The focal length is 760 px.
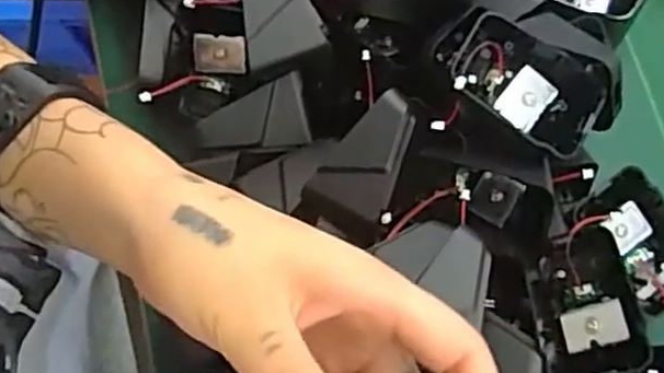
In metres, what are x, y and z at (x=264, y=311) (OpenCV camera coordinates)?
(-0.020, 0.037, 0.225)

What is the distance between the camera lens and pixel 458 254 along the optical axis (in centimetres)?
32.4

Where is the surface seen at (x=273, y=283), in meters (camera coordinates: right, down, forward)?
(-0.018, 0.030, 0.233)

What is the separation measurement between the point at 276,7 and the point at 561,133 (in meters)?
0.147

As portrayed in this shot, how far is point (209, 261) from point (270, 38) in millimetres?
162

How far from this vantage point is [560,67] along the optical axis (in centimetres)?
34.9

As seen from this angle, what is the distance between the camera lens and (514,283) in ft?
1.245

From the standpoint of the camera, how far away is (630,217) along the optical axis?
0.379 meters

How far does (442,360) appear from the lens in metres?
0.244

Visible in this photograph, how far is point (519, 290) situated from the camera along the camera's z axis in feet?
1.246

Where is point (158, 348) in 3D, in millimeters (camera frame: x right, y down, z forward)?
(-83, 78, 369)

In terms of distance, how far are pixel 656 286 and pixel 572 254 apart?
62 mm

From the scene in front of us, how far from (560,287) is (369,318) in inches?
5.74

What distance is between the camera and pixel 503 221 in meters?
0.354

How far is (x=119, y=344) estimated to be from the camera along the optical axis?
1.415ft

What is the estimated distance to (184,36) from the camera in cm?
40.0

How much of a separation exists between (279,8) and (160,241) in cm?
16.0
